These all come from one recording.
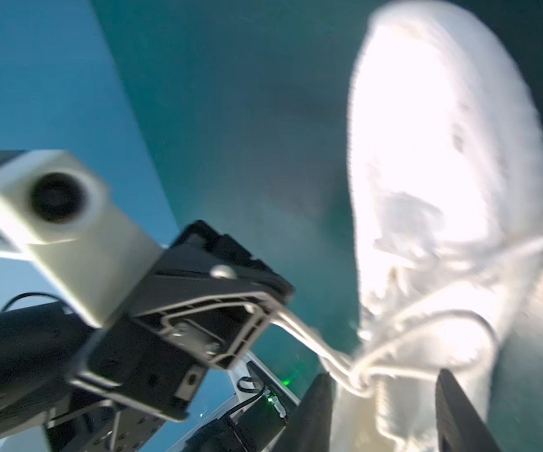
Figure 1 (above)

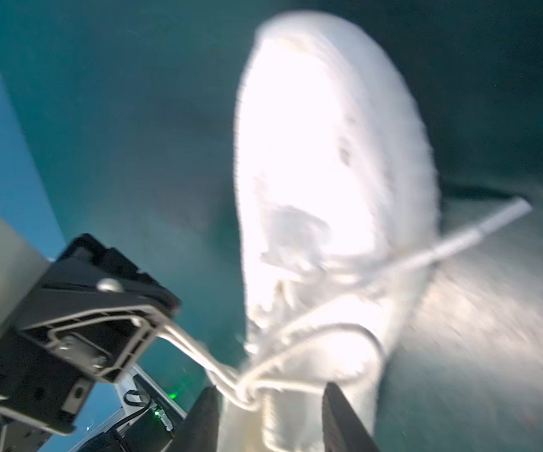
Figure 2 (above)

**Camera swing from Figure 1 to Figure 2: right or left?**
Right

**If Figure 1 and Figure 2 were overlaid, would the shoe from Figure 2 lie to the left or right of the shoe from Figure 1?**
Left

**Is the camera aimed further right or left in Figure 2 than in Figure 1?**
Right

